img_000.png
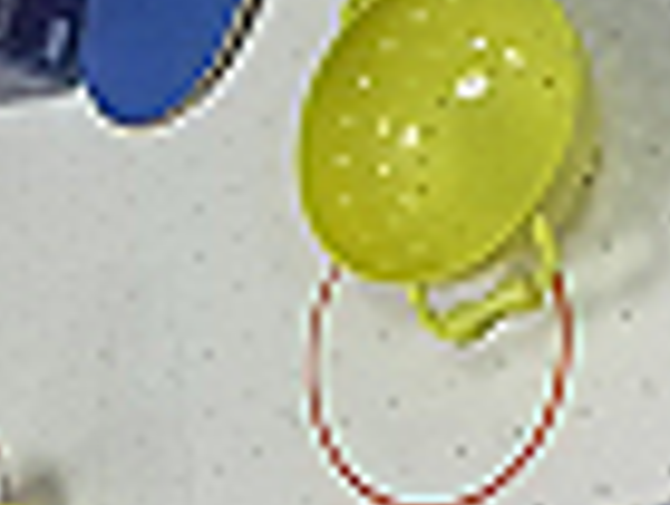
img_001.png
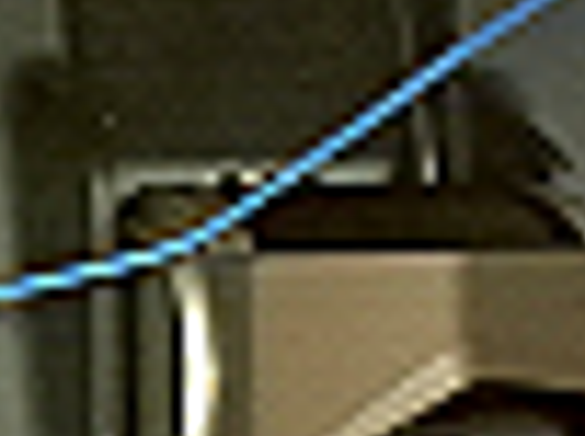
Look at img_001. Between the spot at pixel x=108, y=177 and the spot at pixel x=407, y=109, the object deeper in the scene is the spot at pixel x=407, y=109.
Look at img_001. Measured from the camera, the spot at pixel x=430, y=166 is 504 mm away.
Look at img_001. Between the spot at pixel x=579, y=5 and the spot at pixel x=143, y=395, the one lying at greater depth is the spot at pixel x=579, y=5.
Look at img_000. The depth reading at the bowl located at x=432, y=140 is 341 mm.
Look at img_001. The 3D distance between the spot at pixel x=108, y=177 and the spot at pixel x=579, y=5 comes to 279 mm.
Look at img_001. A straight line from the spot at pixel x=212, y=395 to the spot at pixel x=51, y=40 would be 163 mm long.
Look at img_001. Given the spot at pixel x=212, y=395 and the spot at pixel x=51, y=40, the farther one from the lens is the spot at pixel x=51, y=40.
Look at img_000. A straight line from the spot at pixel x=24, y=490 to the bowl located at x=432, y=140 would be 297 mm long.
